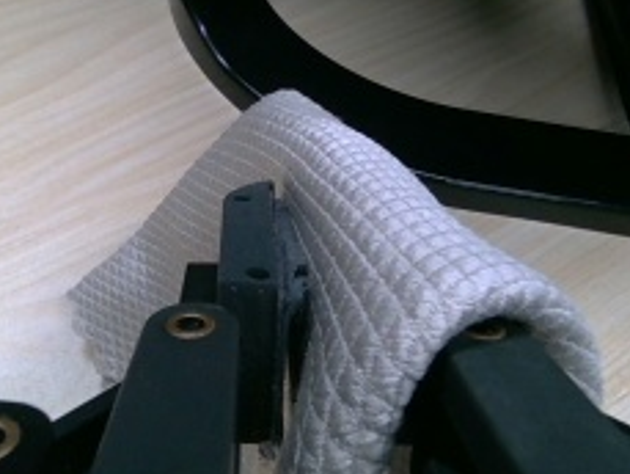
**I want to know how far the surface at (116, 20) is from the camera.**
249 millimeters

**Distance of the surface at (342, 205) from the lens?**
92 millimeters

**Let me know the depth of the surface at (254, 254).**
84 millimeters

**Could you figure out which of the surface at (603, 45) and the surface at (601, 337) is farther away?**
the surface at (603, 45)

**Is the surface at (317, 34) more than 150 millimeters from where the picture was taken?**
yes

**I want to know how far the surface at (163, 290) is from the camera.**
148 millimeters

